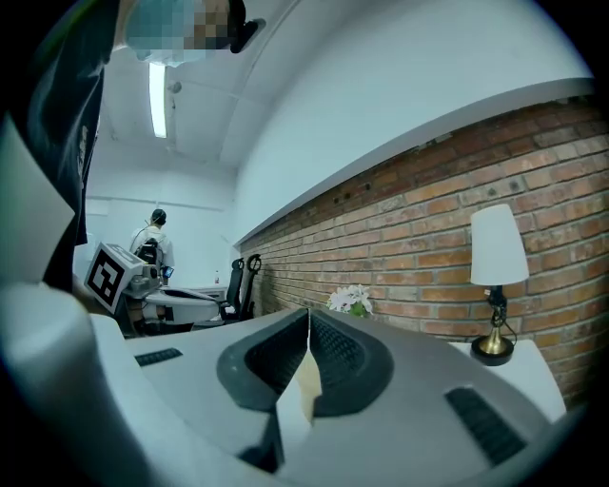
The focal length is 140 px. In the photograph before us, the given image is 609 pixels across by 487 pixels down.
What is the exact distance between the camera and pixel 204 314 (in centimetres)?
15.0

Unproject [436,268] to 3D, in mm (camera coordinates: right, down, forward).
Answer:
(434, 94, 378)

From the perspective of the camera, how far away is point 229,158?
237.4 cm

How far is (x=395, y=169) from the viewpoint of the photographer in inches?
19.83

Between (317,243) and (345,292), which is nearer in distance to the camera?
(345,292)

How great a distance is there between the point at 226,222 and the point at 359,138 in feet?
8.52

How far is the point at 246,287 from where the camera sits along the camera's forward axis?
1.10 metres

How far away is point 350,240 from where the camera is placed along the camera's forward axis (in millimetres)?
678

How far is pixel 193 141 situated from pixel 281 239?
2.49 meters

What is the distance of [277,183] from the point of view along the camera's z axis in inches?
41.25

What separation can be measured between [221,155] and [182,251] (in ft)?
6.13

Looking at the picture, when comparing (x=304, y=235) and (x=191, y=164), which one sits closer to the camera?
(x=304, y=235)

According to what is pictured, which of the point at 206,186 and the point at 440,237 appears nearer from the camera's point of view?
the point at 440,237

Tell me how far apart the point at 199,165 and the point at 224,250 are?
1.78 metres

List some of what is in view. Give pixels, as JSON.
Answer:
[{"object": "person", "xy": [155, 238]}]

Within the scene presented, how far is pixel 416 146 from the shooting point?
392mm

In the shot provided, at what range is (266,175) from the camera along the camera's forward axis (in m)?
1.25

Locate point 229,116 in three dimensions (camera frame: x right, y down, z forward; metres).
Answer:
(-1.119, -1.811, 1.547)
